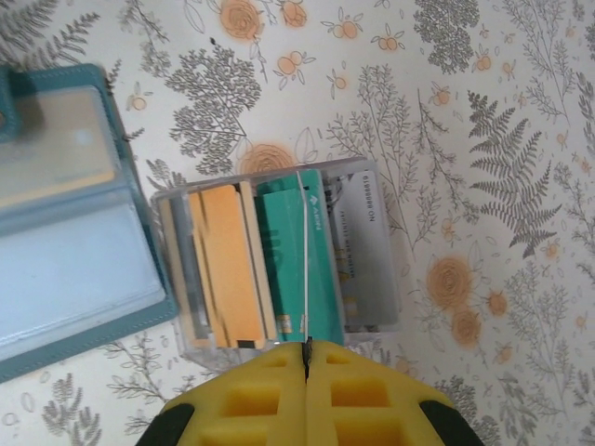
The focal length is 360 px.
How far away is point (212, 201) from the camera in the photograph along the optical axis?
19.9 centimetres

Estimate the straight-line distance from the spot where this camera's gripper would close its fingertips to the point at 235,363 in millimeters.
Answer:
161

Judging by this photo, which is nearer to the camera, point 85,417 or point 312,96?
point 85,417

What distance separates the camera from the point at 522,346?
32.1 cm

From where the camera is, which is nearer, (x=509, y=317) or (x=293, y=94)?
(x=293, y=94)

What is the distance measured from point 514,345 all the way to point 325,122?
0.839 feet

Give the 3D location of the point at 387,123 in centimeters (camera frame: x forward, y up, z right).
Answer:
(28.0, 7.7, 6.7)

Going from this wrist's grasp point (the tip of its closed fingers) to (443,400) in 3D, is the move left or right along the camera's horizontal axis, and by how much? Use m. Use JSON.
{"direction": "right", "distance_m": 0.024}

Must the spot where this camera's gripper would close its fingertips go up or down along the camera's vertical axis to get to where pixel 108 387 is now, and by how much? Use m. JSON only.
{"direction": "down", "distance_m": 0.062}

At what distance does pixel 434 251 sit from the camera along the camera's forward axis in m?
0.292

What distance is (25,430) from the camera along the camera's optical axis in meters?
0.199

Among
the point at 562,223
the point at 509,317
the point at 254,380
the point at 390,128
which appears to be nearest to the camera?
the point at 254,380

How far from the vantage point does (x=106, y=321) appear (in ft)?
0.659

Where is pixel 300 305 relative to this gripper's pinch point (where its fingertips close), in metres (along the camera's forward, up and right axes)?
(0.108, -0.010, -0.001)

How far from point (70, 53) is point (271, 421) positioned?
239mm

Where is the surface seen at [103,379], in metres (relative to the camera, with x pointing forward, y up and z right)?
(0.212, -0.092, -0.116)

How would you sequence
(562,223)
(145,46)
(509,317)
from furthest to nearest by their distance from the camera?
(562,223)
(509,317)
(145,46)

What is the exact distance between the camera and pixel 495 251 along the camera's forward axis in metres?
0.313

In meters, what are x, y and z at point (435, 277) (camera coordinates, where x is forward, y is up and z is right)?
(0.292, -0.044, 0.109)

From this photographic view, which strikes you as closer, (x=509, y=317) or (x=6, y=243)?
(x=6, y=243)

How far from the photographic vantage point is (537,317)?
32.9cm

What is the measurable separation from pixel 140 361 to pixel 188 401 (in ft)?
0.591

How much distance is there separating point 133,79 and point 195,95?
3.8 cm

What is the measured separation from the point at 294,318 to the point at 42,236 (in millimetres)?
144

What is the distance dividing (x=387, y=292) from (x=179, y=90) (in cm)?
17.7

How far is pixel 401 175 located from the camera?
0.284 meters

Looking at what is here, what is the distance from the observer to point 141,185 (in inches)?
8.72
